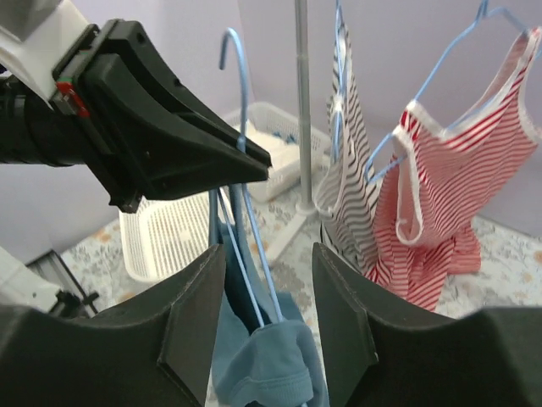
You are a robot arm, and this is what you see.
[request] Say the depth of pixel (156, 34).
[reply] 79.5 cm
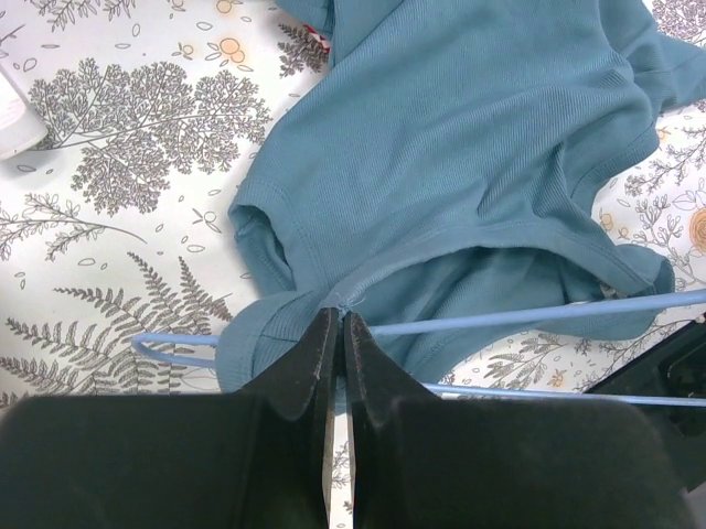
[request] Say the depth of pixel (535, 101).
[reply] 27.3 cm
